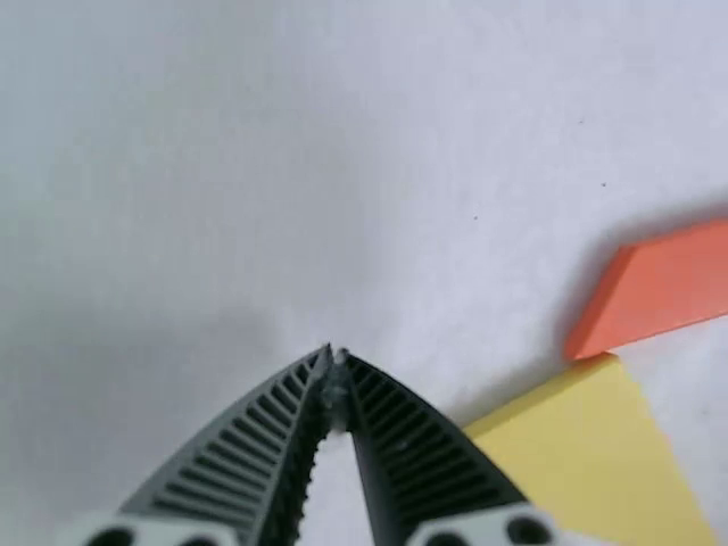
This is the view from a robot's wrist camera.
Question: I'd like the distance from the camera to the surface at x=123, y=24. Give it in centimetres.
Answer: 14.2 cm

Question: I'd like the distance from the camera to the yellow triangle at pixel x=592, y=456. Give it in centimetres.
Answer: 13.8 cm

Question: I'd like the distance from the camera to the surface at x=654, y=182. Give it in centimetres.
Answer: 14.5 cm

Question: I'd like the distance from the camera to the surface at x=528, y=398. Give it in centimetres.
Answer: 14.1 cm

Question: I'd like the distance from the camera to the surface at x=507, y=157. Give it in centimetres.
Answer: 14.4 cm

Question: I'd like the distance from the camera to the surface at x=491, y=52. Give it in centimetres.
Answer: 14.4 cm

